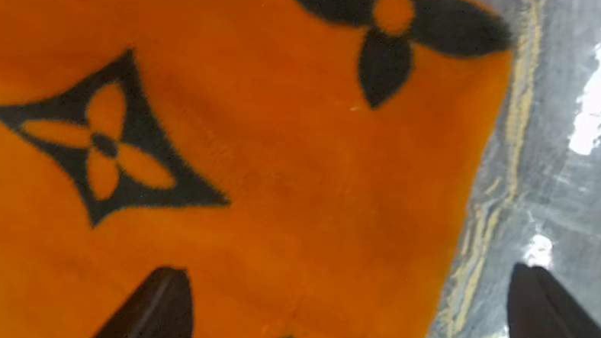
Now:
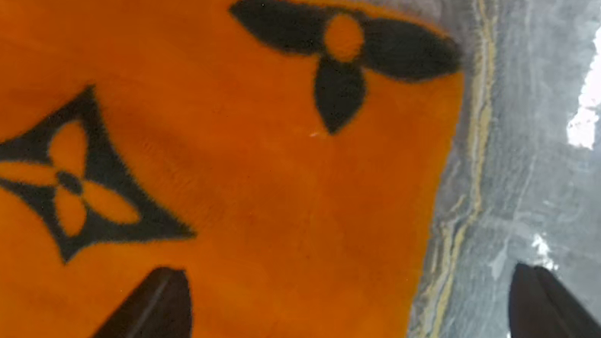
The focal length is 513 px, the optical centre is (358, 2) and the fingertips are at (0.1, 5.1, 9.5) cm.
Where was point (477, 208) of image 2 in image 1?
[513, 192]
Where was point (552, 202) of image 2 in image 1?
[589, 189]
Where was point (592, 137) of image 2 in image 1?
out of view
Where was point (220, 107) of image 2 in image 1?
[261, 77]
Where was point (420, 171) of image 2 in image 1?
[461, 150]
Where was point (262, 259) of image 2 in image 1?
[295, 231]
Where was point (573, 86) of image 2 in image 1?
out of view
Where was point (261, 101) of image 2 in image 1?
[304, 72]
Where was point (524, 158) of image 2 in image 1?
[563, 143]
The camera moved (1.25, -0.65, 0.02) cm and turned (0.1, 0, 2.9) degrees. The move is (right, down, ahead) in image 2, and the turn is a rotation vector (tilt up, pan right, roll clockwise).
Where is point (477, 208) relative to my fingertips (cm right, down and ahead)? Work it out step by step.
Same point in image 1: (513, 192)
Lens distortion: small
With the camera's turn undone = (513, 192) rotated by (-0.1, 0, -2.9) degrees = (523, 185)
Shift in x = 523 - 477 = 46 px
Pixels from centre = 523 - 358 = 165 px
Depth = (focal length * move right - pixels from centre * move ahead) / shift = (513 * 1.25 - 165 * 0.02) / 46 = (641.25 - 3.3) / 46 = 637.95 / 46 = 13.9 cm
Right of the camera ≈ 3.2 cm
Down from the camera ≈ 5.2 cm
From the fingertips = (right, down, depth) - fingertips = (3.2, 5.2, 13.9) - (0.1, 5.1, 9.5) = (3.1, 0.1, 4.4) cm
Between the fingers? no
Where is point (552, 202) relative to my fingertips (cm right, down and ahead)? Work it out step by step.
Same point in image 1: (589, 189)
Lens distortion: small
With the camera's turn undone = (589, 189) rotated by (-0.1, 0, -2.9) degrees = (598, 178)
Shift in x = 598 - 552 = 46 px
Pixels from centre = 598 - 358 = 240 px
Depth = (focal length * move right - pixels from centre * move ahead) / shift = (513 * 1.25 - 240 * 0.02) / 46 = (641.25 - 4.8) / 46 = 636.45 / 46 = 13.8 cm
Right of the camera ≈ 5.2 cm
Down from the camera ≈ 5.0 cm
From the fingertips = (right, down, depth) - fingertips = (5.2, 5.0, 13.8) - (0.1, 5.1, 9.5) = (5.1, -0.1, 4.3) cm
Between the fingers? no
